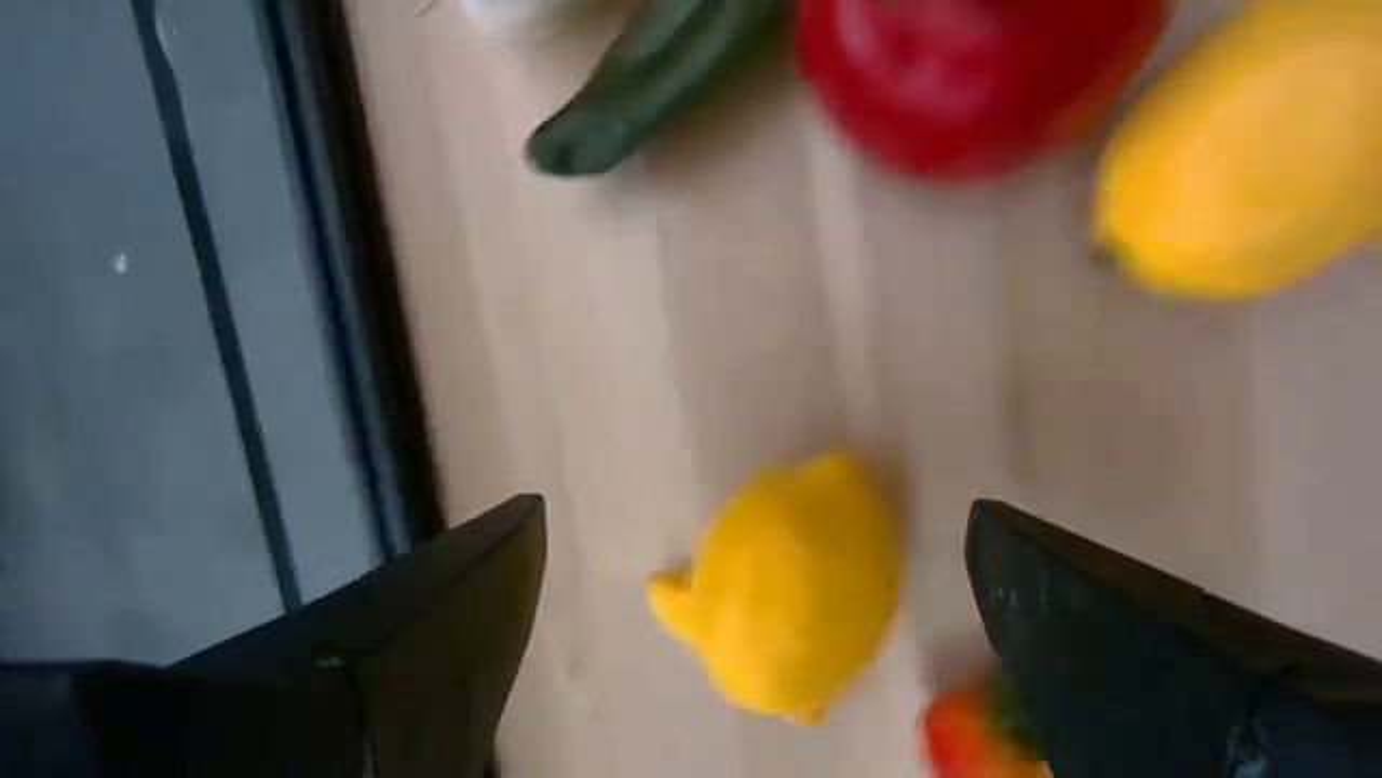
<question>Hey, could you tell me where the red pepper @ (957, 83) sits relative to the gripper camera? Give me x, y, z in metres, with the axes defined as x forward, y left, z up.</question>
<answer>(0.125, -0.047, 0.056)</answer>
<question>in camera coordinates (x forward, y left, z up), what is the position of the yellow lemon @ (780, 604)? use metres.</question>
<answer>(0.165, -0.020, -0.049)</answer>
